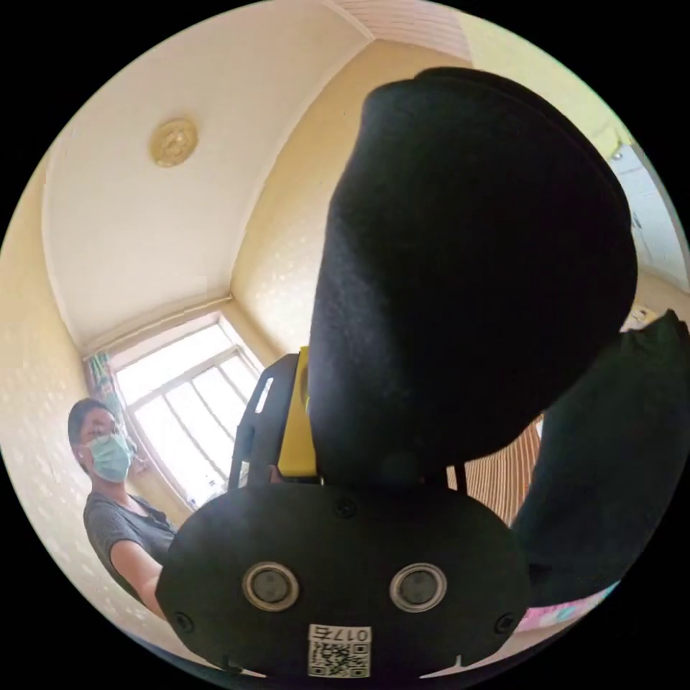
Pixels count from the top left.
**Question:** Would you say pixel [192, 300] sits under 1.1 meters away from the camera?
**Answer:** No.

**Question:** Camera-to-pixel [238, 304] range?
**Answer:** It's 2.93 meters away.

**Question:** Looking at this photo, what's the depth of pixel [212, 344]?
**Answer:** 2.64 meters or so.

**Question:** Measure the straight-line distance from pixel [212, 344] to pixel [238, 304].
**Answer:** Around 0.76 meters.

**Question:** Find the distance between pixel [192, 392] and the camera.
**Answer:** It's 2.09 meters away.

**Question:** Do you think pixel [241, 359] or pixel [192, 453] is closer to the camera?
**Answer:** That's pixel [192, 453].

